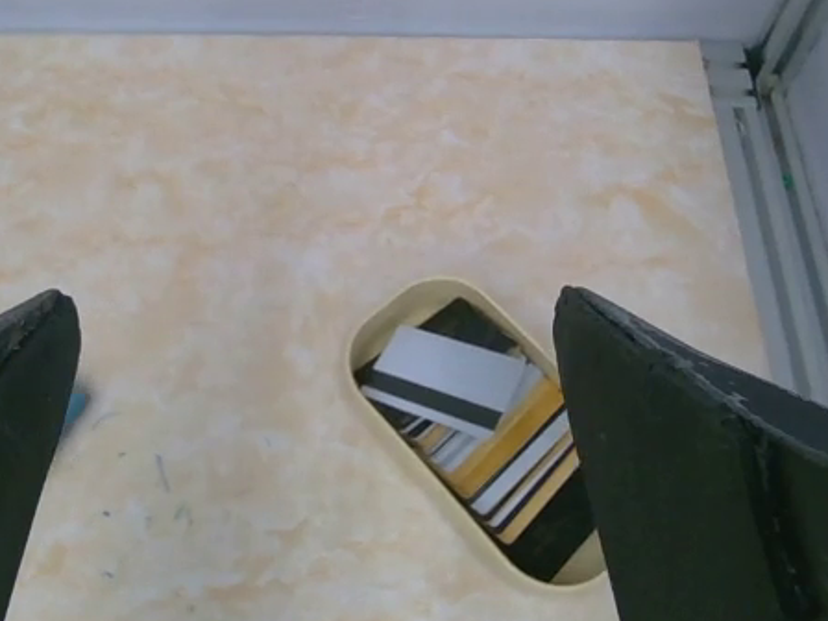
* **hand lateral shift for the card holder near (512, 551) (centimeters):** 10 right
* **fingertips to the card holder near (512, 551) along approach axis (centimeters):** 5
